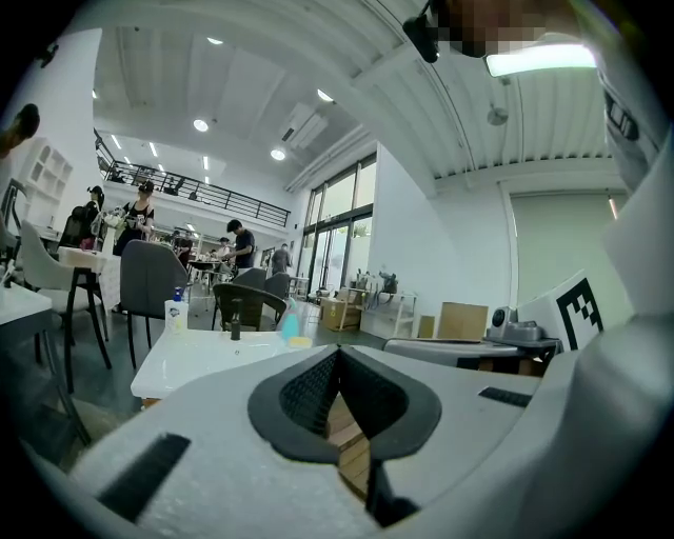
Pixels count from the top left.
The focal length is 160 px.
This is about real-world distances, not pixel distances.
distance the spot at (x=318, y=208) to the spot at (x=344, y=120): 2.94 m
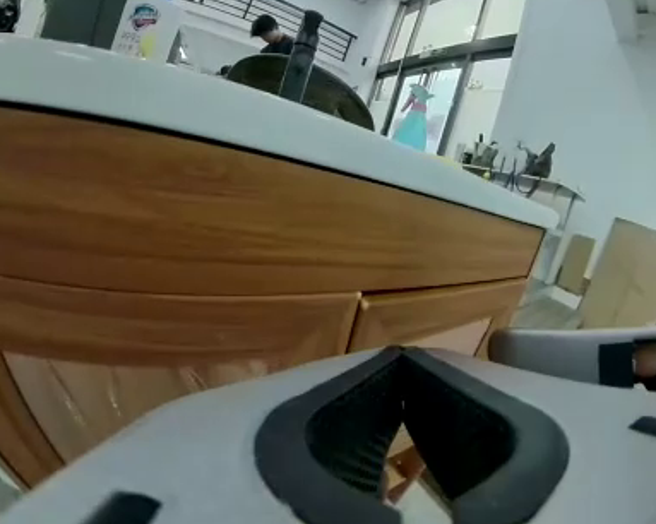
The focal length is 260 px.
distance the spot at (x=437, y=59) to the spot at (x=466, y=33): 0.61 m
